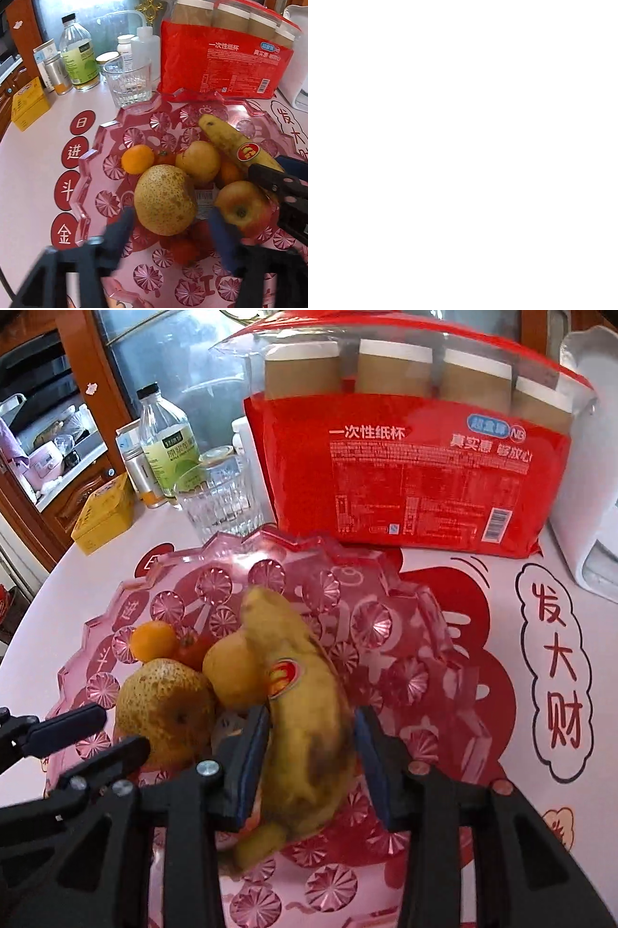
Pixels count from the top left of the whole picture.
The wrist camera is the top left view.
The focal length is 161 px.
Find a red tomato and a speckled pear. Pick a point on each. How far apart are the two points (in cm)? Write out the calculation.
Red tomato: at (183, 249), depth: about 15.1 cm
Speckled pear: at (164, 200), depth: about 13.1 cm
Offset in the image plane: about 6.1 cm
Depth offset = 15.1 - 13.1 = 2.0 cm
Straight-line distance = sqrt(offset in the image plane^2 + depth offset^2) = sqrt(6.1^2 + 2.0^2) = 6.4 cm
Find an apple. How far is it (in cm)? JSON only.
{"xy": [245, 208], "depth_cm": 13.8}
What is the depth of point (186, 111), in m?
0.21
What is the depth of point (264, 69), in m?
0.23
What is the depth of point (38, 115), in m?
0.26
